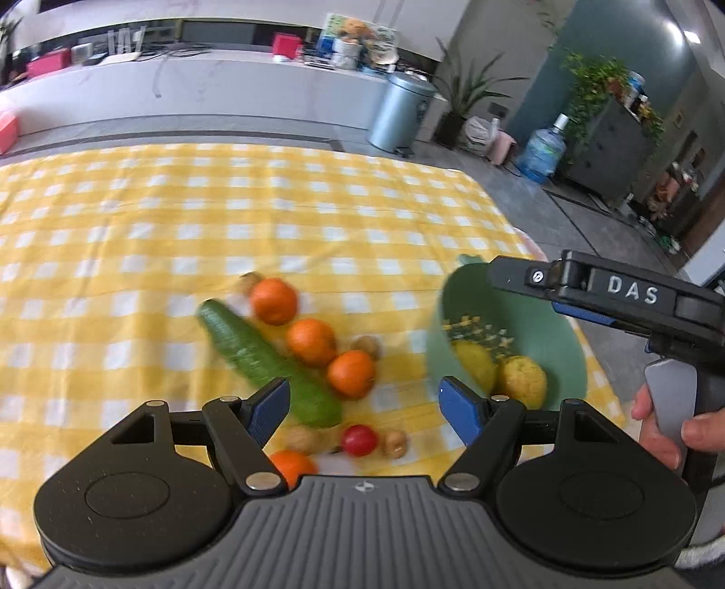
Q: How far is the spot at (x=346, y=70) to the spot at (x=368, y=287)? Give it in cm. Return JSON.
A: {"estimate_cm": 159.3}
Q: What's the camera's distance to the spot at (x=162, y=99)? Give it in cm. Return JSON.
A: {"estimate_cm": 118.5}
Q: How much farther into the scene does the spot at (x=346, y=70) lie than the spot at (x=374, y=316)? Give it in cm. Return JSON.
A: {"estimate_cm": 108.9}
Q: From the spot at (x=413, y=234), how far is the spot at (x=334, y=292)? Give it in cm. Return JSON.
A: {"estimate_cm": 18.1}
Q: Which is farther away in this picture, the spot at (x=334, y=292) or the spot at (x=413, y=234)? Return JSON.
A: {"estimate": "spot at (x=413, y=234)"}
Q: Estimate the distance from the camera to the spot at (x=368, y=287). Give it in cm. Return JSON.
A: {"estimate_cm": 39.4}
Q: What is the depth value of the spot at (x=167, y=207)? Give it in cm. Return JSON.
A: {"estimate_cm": 37.2}
